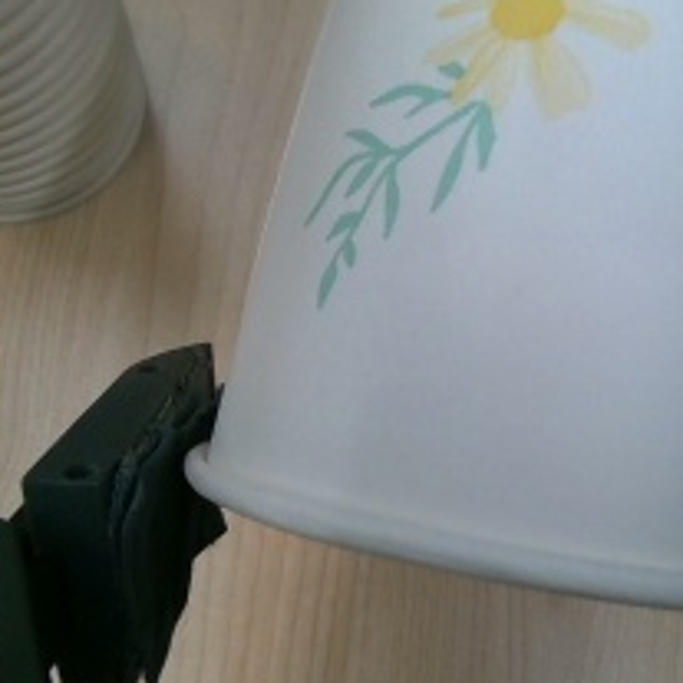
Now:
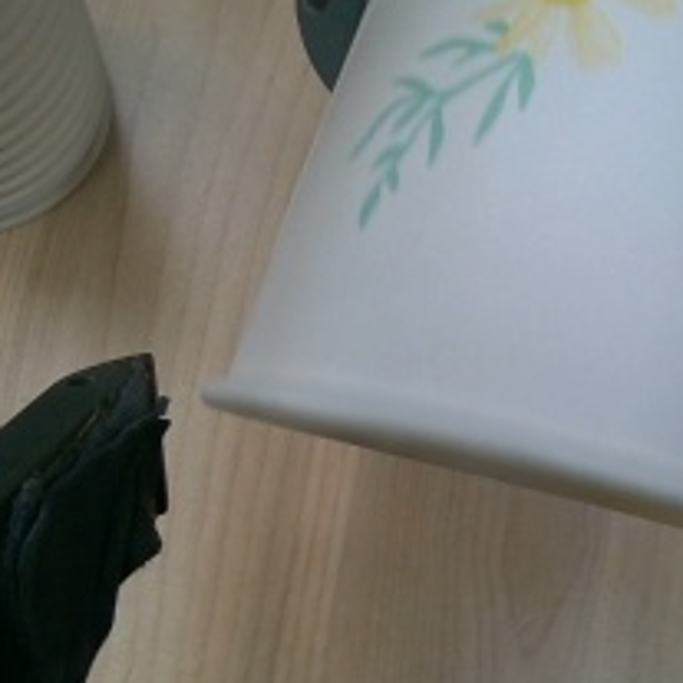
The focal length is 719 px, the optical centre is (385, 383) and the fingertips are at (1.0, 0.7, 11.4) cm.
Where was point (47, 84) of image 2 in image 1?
[91, 76]
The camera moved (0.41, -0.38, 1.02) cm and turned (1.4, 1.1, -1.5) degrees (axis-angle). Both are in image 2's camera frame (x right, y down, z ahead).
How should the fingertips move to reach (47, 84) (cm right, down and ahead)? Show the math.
Same point in image 1: (91, 76)
Lens distortion: small
Without the rotation = (91, 76) rotated by (-1.4, -1.1, 1.5) degrees = (86, 87)
Disparity in x = 86 - 47 = 39 px
Pixels from centre = 86 - 385 = -299 px
Depth = (focal length * move right - pixels from centre * move ahead) / disparity = (719 * 0.41 - (-299) * 1.02) / 39 = (294.79 - (-304.98)) / 39 = 599.77 / 39 = 15.4 cm
Right of the camera = (x - centre x) * depth / focal length = (47 - 385) * 15.4 / 719 = -7.2 cm
Down from the camera = (y - centre y) * depth / focal length = (84 - 383) * 15.4 / 719 = -6.4 cm
Offset = (right, down, depth) - fingertips = (-7.2, -6.4, 15.4) - (1.0, 0.7, 11.4) = (-8.2, -7.1, 4.0) cm
Between the fingers? no
